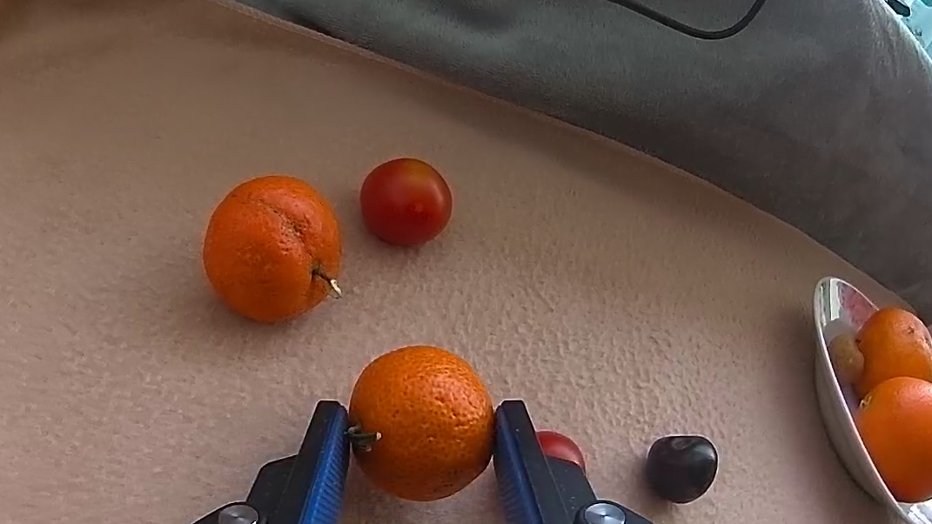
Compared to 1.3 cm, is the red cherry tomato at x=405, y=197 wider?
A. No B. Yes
B. Yes
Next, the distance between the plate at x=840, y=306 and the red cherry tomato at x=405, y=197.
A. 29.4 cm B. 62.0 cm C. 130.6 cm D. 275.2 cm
A. 29.4 cm
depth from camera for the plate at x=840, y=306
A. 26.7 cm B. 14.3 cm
A. 26.7 cm
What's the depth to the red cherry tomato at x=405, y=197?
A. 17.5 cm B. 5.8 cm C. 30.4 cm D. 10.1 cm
A. 17.5 cm
